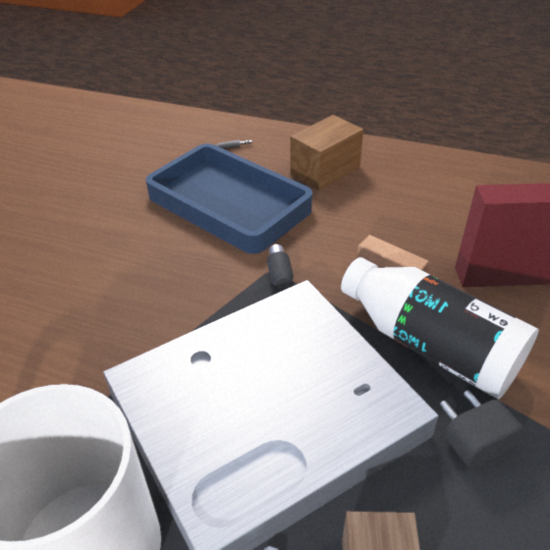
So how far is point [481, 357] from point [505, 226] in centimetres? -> 12 cm
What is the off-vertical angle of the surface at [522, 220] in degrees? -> 0 deg
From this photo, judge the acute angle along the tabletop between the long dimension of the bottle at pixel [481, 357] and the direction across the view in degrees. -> 41 deg
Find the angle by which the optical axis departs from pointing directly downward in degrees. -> 47 deg
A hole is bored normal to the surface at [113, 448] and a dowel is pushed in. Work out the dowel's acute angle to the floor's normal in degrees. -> 90 deg
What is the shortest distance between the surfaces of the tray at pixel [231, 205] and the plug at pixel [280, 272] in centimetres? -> 1 cm
